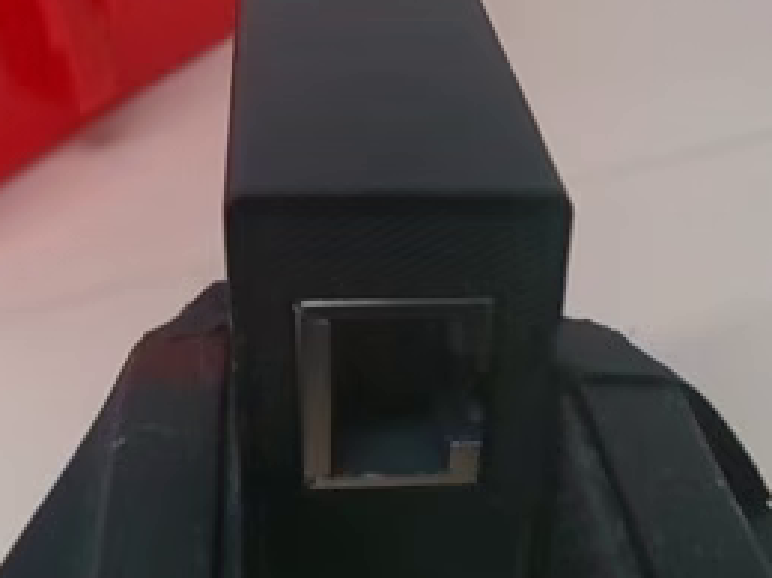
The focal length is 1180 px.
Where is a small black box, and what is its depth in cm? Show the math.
Pixel: (391, 230)
Edges: (233, 385), (552, 385)
Size in pixels = 552 - 233 = 319 px
Real size ≈ 1.9 cm
Depth = focal length * real size / size in pixels = 1180 * 1.9 / 319 = 7.0 cm
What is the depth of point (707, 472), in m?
0.067
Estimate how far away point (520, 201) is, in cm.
6.8
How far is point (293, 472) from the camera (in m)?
0.074
